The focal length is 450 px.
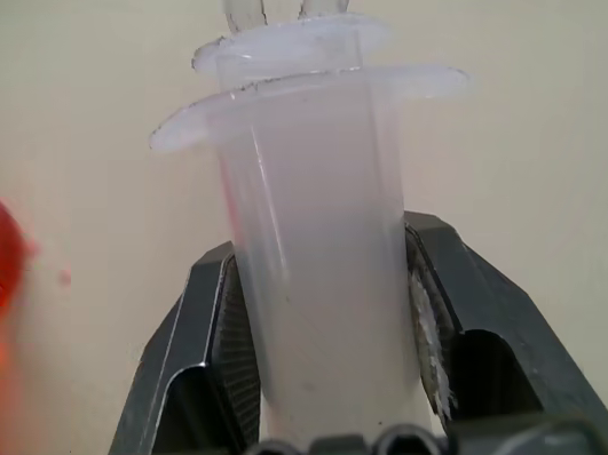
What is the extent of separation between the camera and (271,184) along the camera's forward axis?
0.240ft

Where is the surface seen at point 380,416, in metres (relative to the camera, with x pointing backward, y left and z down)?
(-0.079, -0.013, 0.033)

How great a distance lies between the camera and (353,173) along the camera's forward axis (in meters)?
0.073

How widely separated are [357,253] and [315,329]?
1.5 cm

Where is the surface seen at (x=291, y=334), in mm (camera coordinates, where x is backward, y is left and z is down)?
(-77, 2, 18)

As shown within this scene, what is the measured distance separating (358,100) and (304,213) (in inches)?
0.79

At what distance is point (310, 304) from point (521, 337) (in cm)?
3.1

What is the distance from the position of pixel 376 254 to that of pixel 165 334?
0.117ft

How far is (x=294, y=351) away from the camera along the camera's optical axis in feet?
0.253

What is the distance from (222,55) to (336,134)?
23 millimetres

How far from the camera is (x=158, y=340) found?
66 millimetres

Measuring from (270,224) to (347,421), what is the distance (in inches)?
1.43

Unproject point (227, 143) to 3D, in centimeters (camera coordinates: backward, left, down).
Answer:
(-7.5, 1.3, -1.4)

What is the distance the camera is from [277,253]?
0.075 m

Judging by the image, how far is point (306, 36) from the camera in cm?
7.1

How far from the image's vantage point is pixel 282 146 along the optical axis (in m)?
0.072

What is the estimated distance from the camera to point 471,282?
6.6 centimetres

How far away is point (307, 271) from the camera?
7.4cm

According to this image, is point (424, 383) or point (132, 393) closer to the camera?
point (132, 393)
